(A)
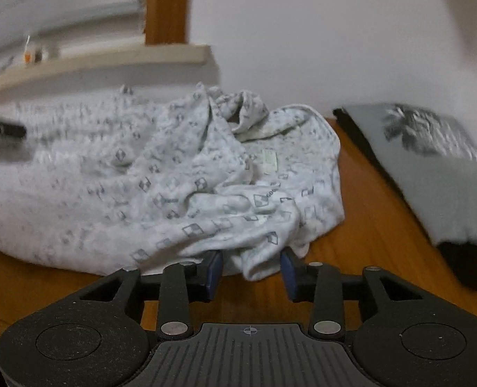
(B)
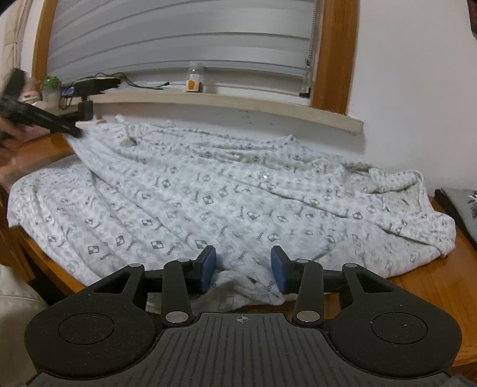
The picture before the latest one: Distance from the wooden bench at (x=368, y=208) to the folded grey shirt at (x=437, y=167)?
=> approx. 5.4 inches
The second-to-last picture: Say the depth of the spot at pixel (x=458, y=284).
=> approx. 6.5 inches
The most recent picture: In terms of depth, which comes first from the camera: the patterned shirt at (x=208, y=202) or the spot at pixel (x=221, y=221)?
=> the spot at pixel (x=221, y=221)
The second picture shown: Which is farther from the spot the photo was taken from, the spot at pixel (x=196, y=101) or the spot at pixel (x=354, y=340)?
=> the spot at pixel (x=196, y=101)
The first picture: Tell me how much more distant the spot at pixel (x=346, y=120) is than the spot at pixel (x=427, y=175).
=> approx. 6.8 inches
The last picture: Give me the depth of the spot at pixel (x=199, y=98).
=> approx. 18.1 inches
